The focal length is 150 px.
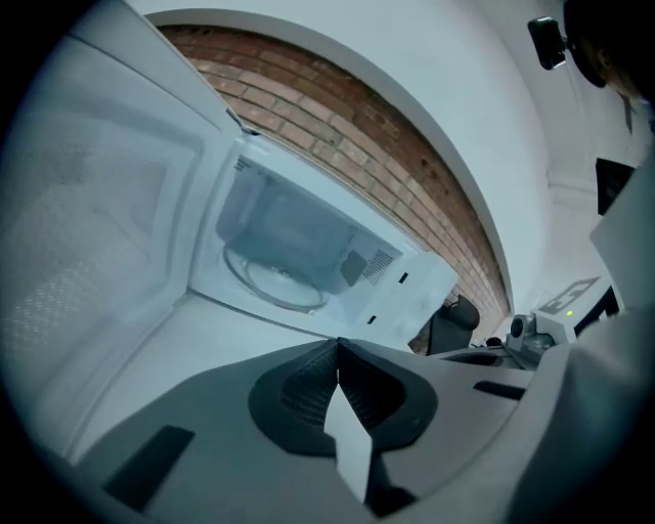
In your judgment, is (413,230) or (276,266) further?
(413,230)

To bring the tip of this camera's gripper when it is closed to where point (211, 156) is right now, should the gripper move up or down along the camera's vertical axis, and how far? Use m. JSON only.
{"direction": "up", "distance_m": 0.157}

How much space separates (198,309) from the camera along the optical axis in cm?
18.9

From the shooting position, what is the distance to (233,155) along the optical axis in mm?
142

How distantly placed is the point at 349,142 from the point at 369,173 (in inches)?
4.95

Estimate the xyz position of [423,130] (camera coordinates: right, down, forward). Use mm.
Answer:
(332, -472, 413)

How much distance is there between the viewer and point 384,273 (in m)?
0.273

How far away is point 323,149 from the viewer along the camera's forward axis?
1.425 ft

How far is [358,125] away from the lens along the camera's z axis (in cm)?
42.2

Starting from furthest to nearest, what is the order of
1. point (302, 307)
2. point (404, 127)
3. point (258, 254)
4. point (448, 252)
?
point (448, 252)
point (404, 127)
point (258, 254)
point (302, 307)

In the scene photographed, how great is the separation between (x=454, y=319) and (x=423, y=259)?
83.3 centimetres

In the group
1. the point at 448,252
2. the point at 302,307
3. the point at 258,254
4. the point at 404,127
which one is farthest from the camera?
the point at 448,252

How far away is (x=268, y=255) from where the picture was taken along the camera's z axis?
15.05 inches

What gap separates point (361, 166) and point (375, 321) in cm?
48.4

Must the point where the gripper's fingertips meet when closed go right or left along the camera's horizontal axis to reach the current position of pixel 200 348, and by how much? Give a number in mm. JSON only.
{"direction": "left", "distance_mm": 176}

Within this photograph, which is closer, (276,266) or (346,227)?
(276,266)

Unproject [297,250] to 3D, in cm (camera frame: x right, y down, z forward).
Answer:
(-10.4, -3.0, 46.1)

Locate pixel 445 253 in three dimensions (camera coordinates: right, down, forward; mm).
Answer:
(602, -37, 710)

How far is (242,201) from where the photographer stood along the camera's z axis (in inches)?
12.43

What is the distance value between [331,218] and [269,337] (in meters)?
0.358

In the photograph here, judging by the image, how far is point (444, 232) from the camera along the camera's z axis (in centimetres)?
66.1

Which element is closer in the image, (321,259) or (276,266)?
(276,266)

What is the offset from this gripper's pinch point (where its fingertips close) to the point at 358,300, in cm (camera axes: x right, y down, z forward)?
(4.7, 2.8, 19.4)

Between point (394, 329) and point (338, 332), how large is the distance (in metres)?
0.112

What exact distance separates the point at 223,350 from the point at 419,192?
2.472ft

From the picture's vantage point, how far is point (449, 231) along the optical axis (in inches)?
26.27

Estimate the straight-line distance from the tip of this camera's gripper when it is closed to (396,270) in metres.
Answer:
0.187
